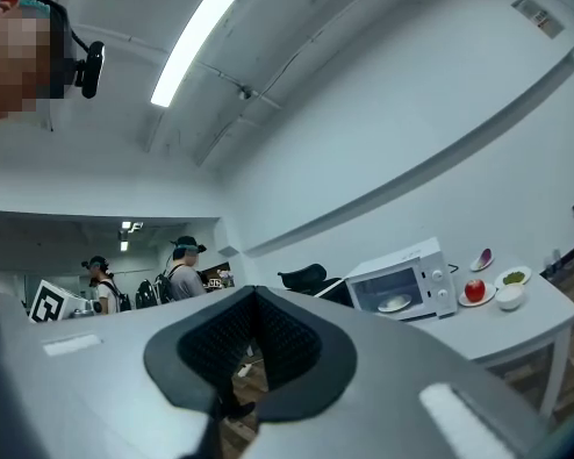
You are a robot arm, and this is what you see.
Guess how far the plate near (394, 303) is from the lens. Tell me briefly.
Roughly 71cm from the viewpoint.
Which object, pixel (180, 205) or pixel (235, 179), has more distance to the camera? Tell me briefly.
That's pixel (235, 179).
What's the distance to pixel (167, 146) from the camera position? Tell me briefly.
It's roughly 222cm from the lens.
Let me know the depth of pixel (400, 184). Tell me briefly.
Looks like 152cm.
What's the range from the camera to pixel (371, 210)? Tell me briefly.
Close to 172cm.
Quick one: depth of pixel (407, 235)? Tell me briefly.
Approximately 153cm.
